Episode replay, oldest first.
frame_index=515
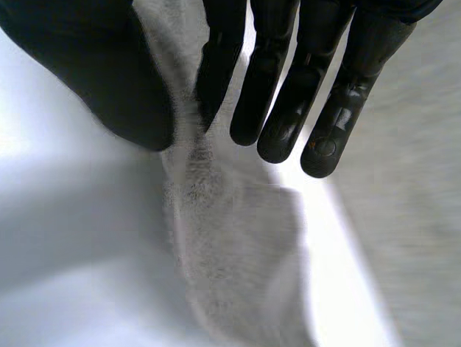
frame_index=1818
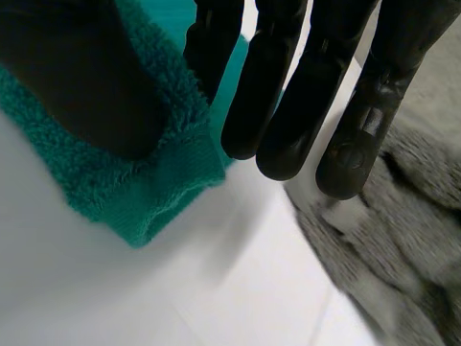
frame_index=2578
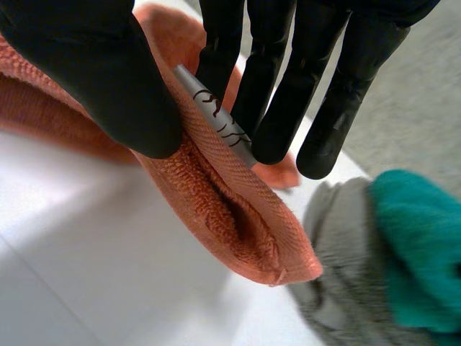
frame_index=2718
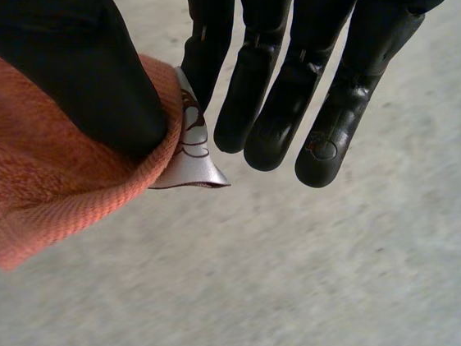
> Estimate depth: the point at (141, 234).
roughly 52.2 centimeters
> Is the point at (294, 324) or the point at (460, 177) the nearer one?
the point at (294, 324)
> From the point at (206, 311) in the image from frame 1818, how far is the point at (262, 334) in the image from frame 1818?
roughly 3.2 centimeters
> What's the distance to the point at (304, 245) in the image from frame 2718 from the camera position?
roughly 62.7 centimeters
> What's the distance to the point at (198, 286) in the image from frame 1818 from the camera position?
roughly 14.6 centimeters
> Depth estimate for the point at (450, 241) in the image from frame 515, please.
roughly 54.6 centimeters
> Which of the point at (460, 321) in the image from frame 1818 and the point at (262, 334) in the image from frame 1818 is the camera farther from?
the point at (460, 321) in the image from frame 1818
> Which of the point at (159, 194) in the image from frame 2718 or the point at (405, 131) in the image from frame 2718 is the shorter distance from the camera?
the point at (159, 194) in the image from frame 2718
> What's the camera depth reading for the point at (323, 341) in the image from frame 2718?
roughly 63.2 centimeters
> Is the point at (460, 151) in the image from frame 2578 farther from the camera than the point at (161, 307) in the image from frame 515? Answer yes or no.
yes
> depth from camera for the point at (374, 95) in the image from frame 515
roughly 59.8 centimeters
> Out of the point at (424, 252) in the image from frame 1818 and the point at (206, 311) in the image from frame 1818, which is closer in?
the point at (206, 311) in the image from frame 1818
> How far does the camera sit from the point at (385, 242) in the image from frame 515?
roughly 61.1 centimeters
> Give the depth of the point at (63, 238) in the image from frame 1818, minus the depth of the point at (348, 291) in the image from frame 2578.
-6.4 centimeters
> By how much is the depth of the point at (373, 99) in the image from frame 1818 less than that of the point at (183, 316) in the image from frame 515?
12.3 centimeters
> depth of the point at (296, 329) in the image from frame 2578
roughly 18.9 centimeters
